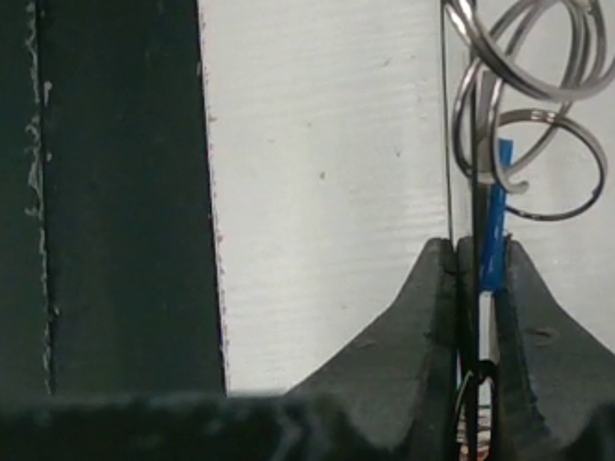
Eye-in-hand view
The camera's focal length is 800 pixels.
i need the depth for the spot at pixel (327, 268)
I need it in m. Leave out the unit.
0.300
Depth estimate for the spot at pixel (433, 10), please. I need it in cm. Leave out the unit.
30.1
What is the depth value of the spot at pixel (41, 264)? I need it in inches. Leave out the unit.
12.7
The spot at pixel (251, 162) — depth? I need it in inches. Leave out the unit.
12.2
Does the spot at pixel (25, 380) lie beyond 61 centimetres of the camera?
no
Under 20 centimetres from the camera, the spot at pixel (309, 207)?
no
